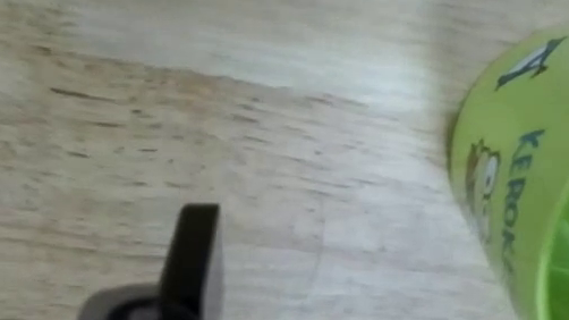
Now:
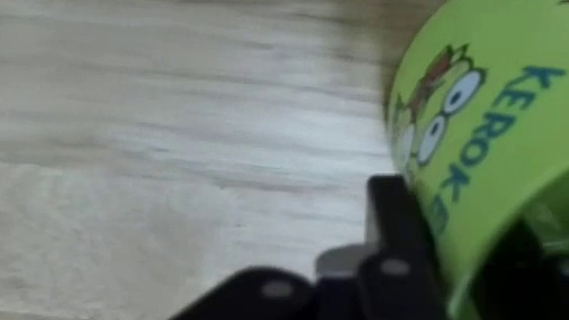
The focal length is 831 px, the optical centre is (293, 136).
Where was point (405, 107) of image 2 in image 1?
moved
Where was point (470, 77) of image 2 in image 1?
moved
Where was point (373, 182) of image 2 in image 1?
on the gripper
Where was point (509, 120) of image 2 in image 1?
moved
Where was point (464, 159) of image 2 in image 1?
moved
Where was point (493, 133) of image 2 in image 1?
moved
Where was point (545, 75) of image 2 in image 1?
moved
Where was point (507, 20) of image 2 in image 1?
moved
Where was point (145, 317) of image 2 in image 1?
out of view
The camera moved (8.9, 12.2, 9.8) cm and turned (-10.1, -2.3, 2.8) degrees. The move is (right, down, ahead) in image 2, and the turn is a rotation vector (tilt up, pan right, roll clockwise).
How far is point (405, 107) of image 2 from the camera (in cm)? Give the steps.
In image 1: it moved, so can't triangulate
Depth by eye ≈ 18.6 cm
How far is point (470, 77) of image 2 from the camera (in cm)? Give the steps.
In image 1: it moved, so can't triangulate
Depth by eye ≈ 15.8 cm
